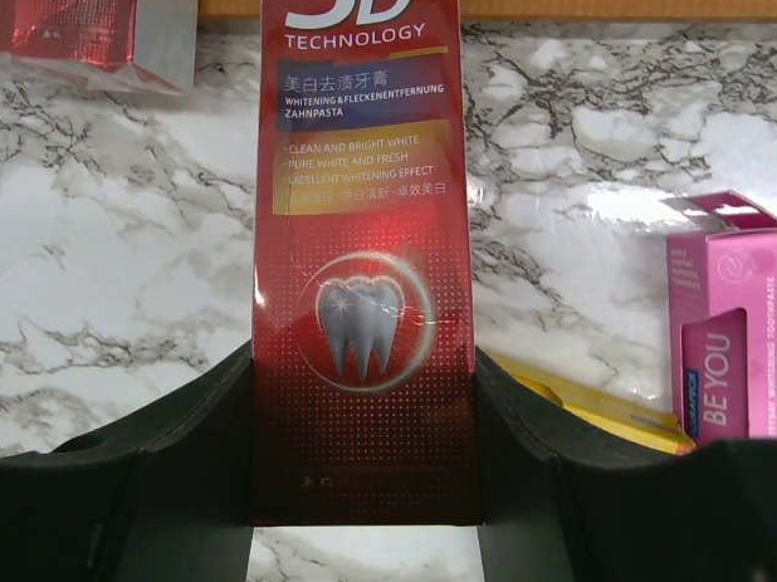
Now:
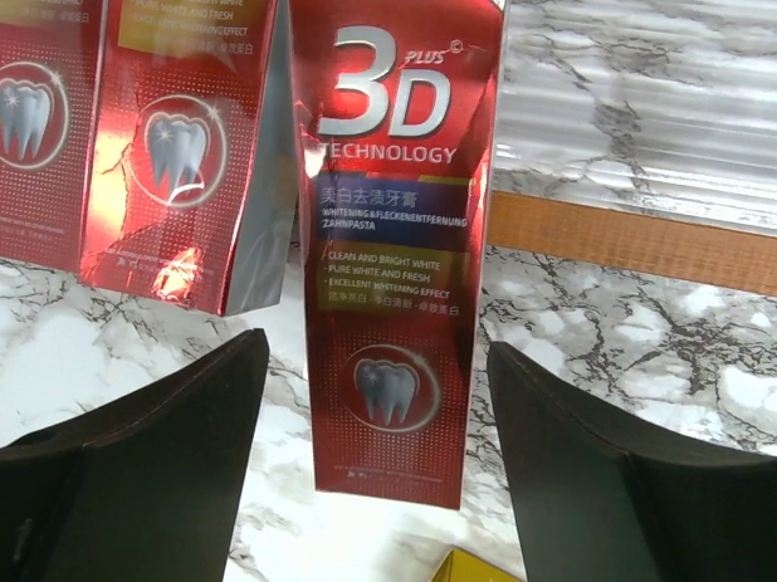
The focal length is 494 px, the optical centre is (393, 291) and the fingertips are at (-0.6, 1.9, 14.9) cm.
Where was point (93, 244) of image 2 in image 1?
[22, 24]
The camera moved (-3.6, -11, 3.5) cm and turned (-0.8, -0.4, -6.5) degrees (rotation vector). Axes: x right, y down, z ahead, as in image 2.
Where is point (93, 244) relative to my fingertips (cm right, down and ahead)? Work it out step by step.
Match in image 1: (22, 24)
Lens distortion: small
With the camera's turn undone = (22, 24) rotated by (0.8, 0.4, 6.5) degrees = (57, -24)
Disparity in y = -24 - 244 = -268 px
Pixels from centre = -24 - 291 = -315 px
Depth = (focal length × move down - pixels from centre × move ahead) / disparity = (494 × (-11) - (-315) × 3.5) / (-268) = (-5434 - (-1102.5)) / (-268) = -4331.5 / (-268) = 16.2 cm
Right of the camera = (x - centre x) × depth / focal length = (93 - 393) × 16.2 / 494 = -9.8 cm
Down from the camera = (y - centre y) × depth / focal length = (244 - 291) × 16.2 / 494 = -1.5 cm
Offset = (right, down, depth) - fingertips = (-9.8, -1.5, 16.2) - (-0.6, 1.9, 14.9) = (-9.2, -3.4, 1.3) cm
If I closed now, would that point be between the fingertips? no
